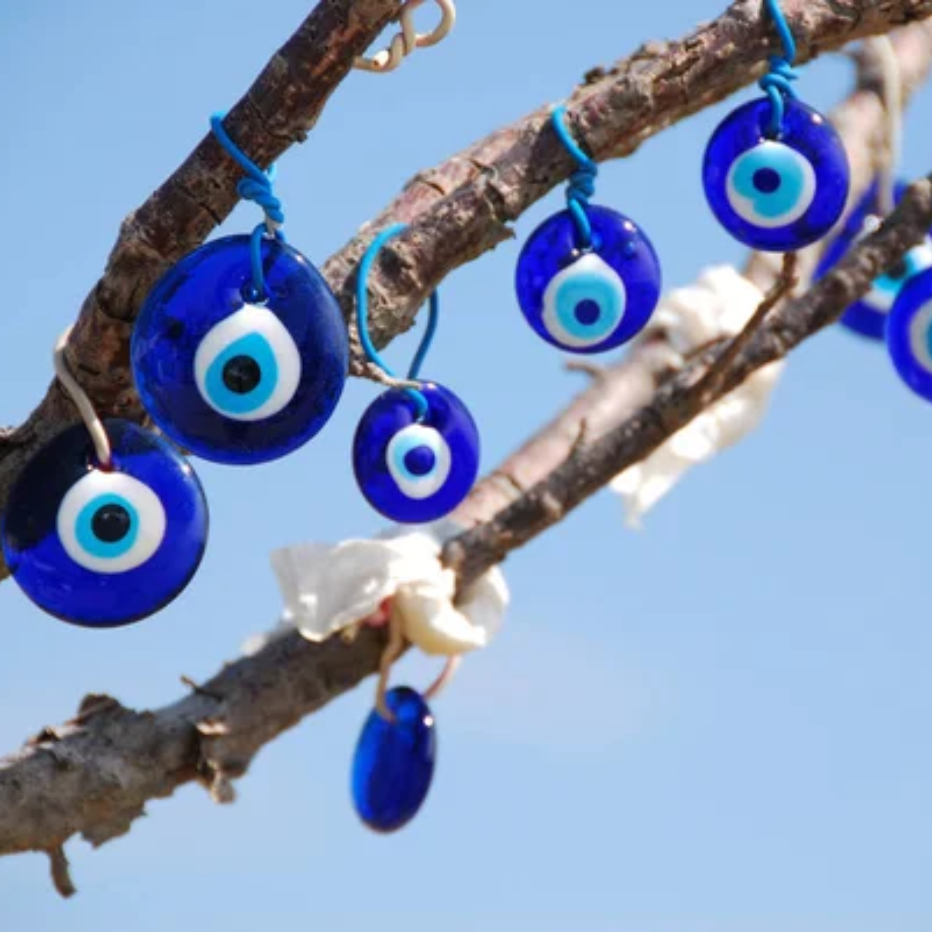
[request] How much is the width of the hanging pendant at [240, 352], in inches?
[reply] 2.2 inches
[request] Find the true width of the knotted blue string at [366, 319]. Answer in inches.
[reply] 0.9 inches
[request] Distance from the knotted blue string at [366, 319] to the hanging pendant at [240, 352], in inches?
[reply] 2.9 inches
